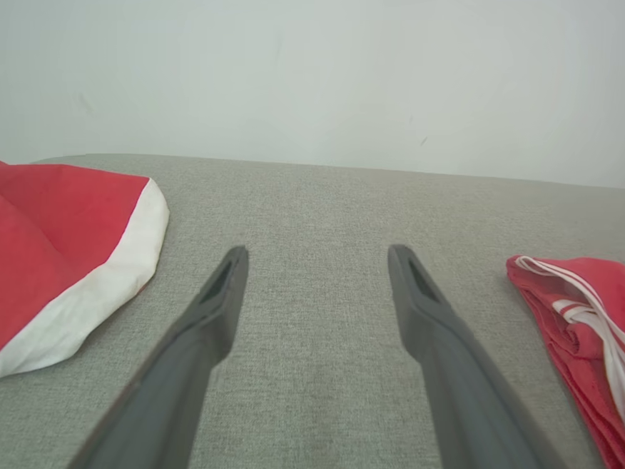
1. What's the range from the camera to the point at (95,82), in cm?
55.5 cm
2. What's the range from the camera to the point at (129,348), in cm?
19.7 cm
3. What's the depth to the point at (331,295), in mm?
243 mm
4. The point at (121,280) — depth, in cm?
22.0 cm
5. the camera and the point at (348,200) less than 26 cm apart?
no
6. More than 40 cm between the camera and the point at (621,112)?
yes
